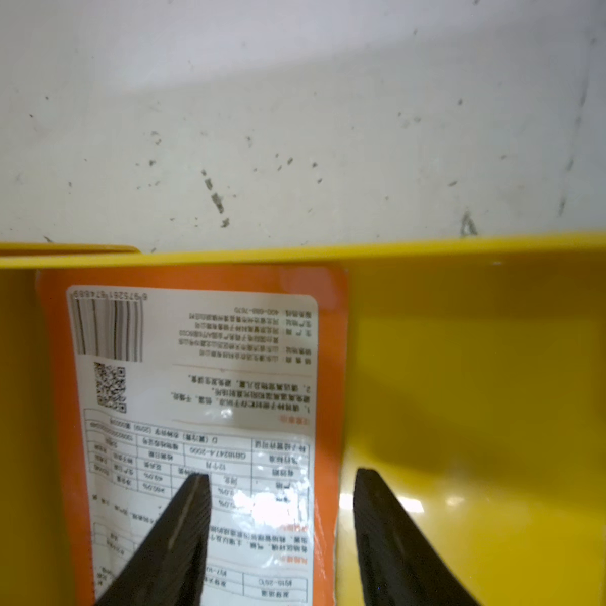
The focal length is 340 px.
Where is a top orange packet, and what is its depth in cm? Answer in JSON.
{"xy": [187, 352], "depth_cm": 11.4}
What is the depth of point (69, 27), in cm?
12.7
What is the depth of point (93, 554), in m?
0.14
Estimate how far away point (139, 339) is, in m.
0.12
